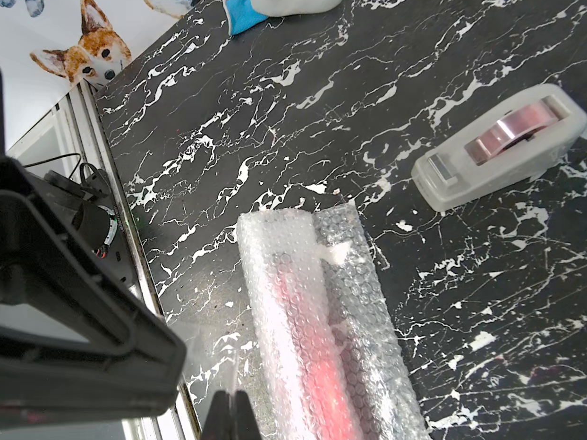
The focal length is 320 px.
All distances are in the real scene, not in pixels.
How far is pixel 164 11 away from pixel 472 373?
66.9 centimetres

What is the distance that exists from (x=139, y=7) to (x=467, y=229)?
0.597 metres

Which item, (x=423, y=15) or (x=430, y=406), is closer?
(x=430, y=406)

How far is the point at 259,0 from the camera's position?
1.559 ft

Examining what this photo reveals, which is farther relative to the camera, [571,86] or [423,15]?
[423,15]

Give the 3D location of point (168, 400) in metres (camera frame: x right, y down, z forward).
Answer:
(-0.034, 0.046, 0.080)

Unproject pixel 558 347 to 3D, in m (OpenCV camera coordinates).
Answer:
(0.211, 0.098, 0.303)

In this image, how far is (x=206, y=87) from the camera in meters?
0.476

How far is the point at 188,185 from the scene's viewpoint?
433 millimetres

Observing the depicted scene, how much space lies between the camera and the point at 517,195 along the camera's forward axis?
1.124 feet

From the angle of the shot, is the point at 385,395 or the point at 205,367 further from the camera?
the point at 205,367

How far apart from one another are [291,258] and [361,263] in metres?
0.079

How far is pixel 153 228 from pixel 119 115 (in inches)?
8.76

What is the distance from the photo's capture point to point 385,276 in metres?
0.346

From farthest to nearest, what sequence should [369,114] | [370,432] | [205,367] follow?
[369,114]
[205,367]
[370,432]

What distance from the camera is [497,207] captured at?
34.3 cm

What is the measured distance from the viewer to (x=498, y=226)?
33.8 cm

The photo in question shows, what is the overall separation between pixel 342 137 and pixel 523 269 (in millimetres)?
211

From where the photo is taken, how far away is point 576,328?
30.5 centimetres

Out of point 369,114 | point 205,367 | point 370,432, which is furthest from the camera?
point 369,114

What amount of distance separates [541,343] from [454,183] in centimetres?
14.1

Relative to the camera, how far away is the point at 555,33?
0.379 meters

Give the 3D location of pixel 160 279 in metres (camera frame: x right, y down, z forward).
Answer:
(-0.181, 0.076, 0.400)
